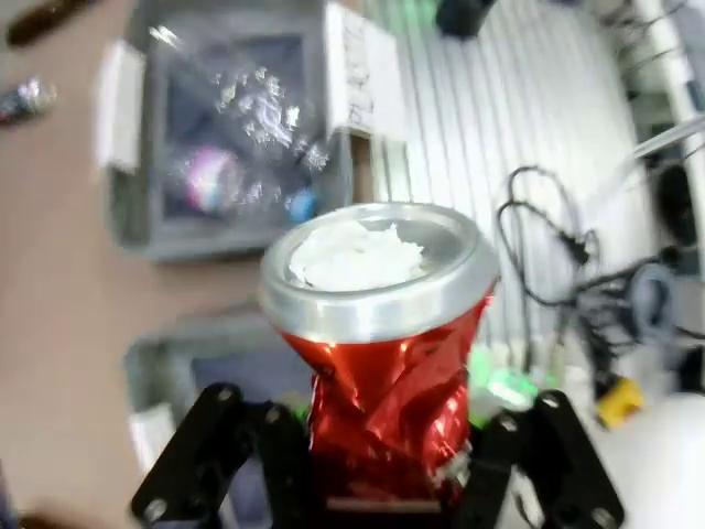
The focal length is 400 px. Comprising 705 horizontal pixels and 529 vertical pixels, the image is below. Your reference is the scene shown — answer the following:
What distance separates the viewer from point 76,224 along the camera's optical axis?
0.404 meters

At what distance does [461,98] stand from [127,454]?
0.681m

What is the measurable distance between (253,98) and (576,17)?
0.645 meters

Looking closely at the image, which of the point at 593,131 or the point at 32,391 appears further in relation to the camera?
the point at 593,131

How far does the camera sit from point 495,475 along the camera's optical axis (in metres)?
0.083

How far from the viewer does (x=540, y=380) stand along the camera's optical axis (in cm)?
49.1

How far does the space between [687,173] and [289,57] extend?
642 millimetres

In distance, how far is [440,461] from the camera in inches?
3.79

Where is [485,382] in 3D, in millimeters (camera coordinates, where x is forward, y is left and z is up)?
(523, -185, -157)

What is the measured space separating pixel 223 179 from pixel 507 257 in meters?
0.400

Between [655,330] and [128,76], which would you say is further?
[655,330]

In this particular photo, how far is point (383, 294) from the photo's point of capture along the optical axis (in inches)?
3.33

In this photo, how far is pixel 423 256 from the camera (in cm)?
10.8

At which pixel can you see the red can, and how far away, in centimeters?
(386, 375), 8.9 centimeters

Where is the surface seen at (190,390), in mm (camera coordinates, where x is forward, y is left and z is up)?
(393, 175, -129)

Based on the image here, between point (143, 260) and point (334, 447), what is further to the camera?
point (143, 260)

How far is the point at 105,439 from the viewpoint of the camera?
39.4 cm

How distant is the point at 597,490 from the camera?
0.071 meters
